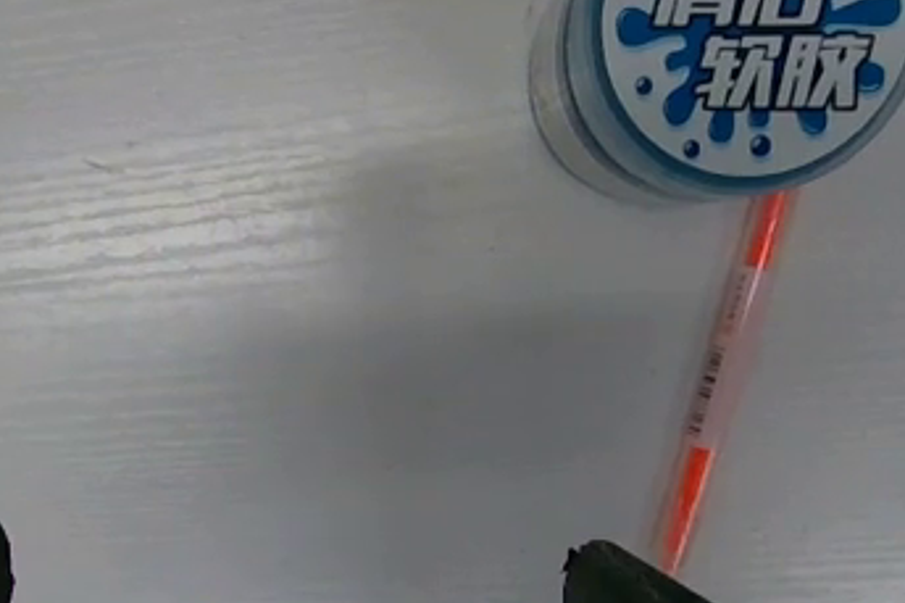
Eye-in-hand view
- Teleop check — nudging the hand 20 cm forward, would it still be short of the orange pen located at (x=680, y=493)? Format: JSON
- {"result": false}
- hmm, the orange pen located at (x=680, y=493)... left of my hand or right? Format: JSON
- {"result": "right"}
